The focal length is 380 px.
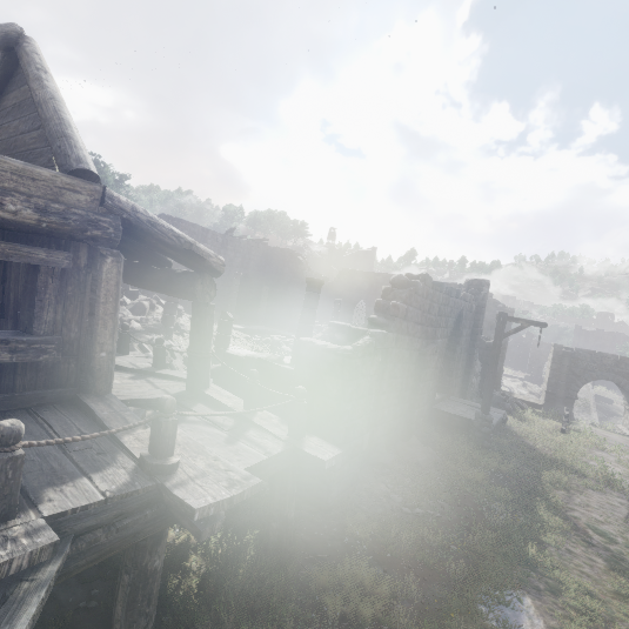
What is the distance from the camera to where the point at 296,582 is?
573 centimetres

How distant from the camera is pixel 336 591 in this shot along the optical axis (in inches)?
211

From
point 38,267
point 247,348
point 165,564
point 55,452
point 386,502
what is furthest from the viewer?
point 247,348

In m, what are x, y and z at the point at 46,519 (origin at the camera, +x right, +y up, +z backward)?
(-2.20, -1.67, -3.27)

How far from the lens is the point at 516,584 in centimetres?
616

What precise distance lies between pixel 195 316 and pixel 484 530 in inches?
288

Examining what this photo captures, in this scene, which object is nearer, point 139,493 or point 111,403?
point 139,493

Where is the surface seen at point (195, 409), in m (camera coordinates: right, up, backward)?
(-2.03, -1.62, -6.63)

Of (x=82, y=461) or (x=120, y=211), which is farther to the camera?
(x=120, y=211)

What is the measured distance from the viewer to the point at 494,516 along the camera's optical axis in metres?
8.31

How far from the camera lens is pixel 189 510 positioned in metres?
3.81

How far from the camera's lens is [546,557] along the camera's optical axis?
272 inches

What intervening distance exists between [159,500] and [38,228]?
3.60m

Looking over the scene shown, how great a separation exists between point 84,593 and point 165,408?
2766 millimetres

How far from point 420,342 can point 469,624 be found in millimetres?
7655

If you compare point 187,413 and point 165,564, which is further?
point 165,564

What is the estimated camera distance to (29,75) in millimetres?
6504

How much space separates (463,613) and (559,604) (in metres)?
1.68

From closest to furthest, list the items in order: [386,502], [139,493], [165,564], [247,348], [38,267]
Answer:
[139,493] → [38,267] → [165,564] → [386,502] → [247,348]

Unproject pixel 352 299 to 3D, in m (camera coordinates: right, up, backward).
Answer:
(4.15, 1.71, -40.65)

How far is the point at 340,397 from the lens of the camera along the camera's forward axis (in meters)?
7.54

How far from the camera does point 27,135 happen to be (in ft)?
21.7

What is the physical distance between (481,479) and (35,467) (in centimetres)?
1010
